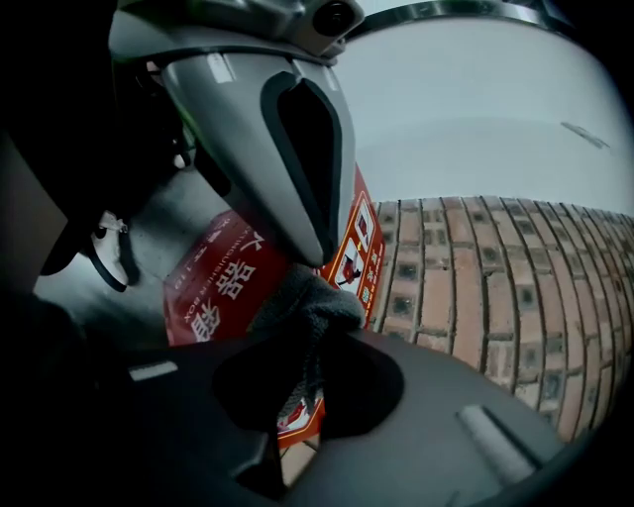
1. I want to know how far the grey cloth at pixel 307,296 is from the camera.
It's 0.110 meters away.
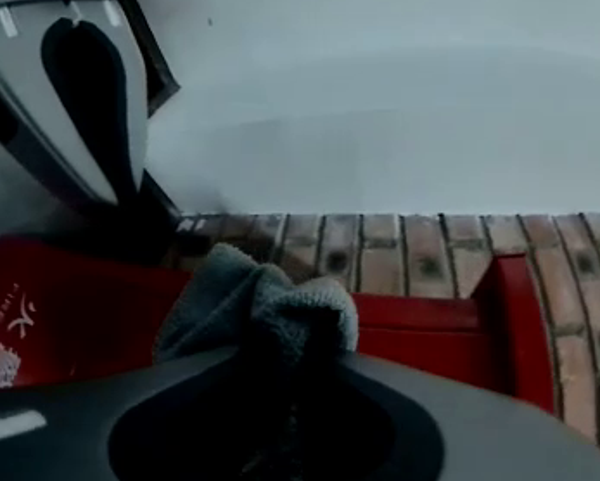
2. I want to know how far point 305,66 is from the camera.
It's 0.362 meters away.
